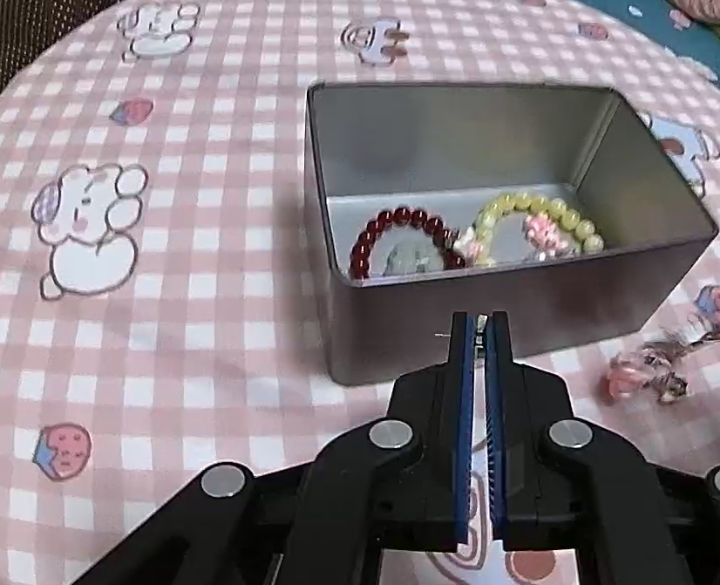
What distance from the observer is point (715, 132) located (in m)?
0.315

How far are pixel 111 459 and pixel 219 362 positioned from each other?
0.058m

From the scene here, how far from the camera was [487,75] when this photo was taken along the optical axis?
32.4cm

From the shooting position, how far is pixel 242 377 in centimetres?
19.9

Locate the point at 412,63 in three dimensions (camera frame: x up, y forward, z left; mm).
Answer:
(147, 322, -31)

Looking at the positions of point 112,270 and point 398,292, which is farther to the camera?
point 112,270

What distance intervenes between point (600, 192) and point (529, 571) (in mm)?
180

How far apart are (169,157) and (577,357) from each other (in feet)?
0.713

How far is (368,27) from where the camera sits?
0.345 metres

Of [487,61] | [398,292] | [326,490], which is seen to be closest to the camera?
[326,490]

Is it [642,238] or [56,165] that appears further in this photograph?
[56,165]

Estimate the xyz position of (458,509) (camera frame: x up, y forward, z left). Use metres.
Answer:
(-0.032, 0.073, -0.013)

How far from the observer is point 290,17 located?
346 millimetres

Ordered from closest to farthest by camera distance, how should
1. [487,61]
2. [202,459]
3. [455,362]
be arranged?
1. [455,362]
2. [202,459]
3. [487,61]

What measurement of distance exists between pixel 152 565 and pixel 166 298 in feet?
0.537

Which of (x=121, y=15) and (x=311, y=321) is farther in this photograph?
(x=121, y=15)

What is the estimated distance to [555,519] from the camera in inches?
2.67

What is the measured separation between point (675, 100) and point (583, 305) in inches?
10.28

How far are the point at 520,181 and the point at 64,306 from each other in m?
0.226

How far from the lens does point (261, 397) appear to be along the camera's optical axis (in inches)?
7.68

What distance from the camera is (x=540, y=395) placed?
0.092 metres

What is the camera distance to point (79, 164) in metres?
0.251

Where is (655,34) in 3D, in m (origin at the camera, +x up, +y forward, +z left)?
(0.586, 0.990, -0.670)
